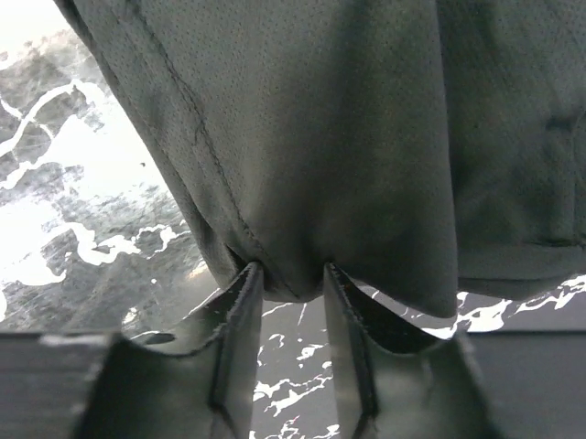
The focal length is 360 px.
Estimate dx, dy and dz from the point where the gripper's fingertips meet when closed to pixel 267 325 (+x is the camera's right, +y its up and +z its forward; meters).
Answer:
(-0.012, -0.028, 0.018)

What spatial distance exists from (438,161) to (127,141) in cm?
10.5

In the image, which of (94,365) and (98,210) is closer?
(94,365)

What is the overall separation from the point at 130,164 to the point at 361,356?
10.8 centimetres

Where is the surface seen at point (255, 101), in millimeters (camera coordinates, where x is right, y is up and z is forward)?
(-13, 37, 109)

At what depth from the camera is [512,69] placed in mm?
111

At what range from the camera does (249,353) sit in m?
0.099

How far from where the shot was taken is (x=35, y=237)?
14.1 centimetres

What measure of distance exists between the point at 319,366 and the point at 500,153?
128 mm

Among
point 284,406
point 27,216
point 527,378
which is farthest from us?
point 284,406

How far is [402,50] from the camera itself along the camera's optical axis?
100 millimetres

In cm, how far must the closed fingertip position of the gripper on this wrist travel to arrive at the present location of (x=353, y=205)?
4.0

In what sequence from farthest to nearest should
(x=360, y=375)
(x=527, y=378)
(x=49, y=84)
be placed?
(x=49, y=84) > (x=360, y=375) > (x=527, y=378)

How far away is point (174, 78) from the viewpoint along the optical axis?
0.110m

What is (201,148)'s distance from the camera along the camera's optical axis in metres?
0.119

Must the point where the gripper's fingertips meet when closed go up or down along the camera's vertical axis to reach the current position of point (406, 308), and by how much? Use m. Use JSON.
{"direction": "down", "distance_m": 0.020}

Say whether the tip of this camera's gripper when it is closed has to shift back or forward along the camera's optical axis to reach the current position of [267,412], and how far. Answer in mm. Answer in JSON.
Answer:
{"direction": "forward", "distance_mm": 47}

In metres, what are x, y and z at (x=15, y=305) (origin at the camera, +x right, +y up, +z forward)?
(-0.123, -0.036, 0.155)

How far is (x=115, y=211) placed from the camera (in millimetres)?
137

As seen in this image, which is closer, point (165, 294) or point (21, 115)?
point (21, 115)

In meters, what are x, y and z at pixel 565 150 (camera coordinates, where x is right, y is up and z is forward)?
(0.094, 0.026, 0.124)

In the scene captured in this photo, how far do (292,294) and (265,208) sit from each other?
0.043 m

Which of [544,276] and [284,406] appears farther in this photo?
[284,406]

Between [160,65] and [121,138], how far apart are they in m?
0.032

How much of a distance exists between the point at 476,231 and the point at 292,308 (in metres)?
0.084

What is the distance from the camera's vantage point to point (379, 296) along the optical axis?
0.524ft

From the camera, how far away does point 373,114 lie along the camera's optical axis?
0.366 feet
